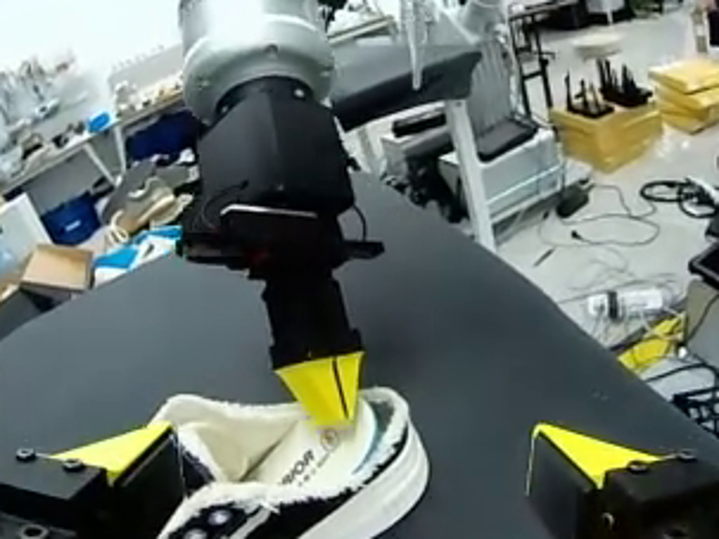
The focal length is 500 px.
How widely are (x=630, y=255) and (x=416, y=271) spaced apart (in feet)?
4.58

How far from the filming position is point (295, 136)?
261mm

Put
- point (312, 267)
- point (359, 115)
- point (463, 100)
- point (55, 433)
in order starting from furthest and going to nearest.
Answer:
point (463, 100), point (359, 115), point (55, 433), point (312, 267)

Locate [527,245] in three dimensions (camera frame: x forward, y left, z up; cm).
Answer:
(181.8, -63.4, 8.8)

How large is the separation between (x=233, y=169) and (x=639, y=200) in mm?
1960

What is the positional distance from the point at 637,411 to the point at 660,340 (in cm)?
109.7

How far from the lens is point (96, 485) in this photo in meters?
0.07

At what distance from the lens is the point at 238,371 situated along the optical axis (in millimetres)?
427

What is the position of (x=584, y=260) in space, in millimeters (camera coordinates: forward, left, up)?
(1631, -787, 30)

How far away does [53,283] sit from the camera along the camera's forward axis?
1.25 meters

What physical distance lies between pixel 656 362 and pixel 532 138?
1.04 m

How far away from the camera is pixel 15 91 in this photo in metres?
3.61

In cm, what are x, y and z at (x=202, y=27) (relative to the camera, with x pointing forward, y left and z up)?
(26.3, 9.3, 14.3)

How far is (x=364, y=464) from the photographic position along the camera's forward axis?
0.820 feet

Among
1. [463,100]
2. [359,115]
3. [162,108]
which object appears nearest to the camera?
[359,115]

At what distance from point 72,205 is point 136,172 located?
294.9 centimetres

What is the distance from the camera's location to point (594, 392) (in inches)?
11.44

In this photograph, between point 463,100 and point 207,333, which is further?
point 463,100

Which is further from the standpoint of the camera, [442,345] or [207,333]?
[207,333]

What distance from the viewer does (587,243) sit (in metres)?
1.70

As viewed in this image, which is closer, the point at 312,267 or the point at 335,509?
the point at 335,509

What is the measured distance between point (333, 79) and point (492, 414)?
237 mm

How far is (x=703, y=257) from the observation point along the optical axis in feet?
2.95
